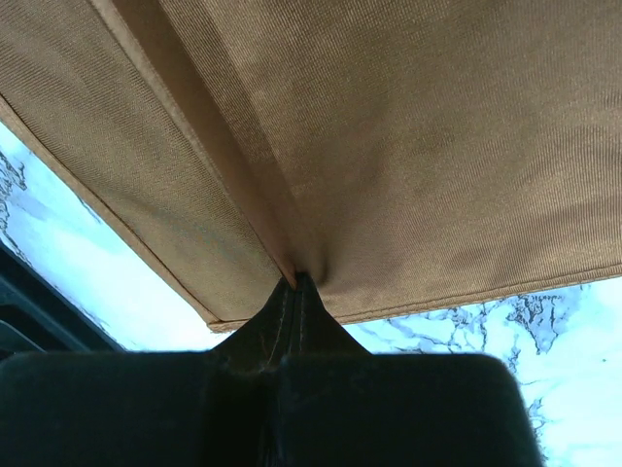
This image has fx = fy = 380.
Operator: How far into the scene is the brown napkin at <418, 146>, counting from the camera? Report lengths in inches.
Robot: 4.1 inches.
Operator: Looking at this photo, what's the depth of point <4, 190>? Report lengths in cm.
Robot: 13.9 centimetres.
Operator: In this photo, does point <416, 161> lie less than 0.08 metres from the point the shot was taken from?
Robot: No.
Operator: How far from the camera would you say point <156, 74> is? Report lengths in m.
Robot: 0.100 metres.
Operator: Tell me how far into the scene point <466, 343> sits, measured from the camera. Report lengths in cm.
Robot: 16.4 centimetres.
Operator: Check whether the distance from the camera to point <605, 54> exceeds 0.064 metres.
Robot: Yes.
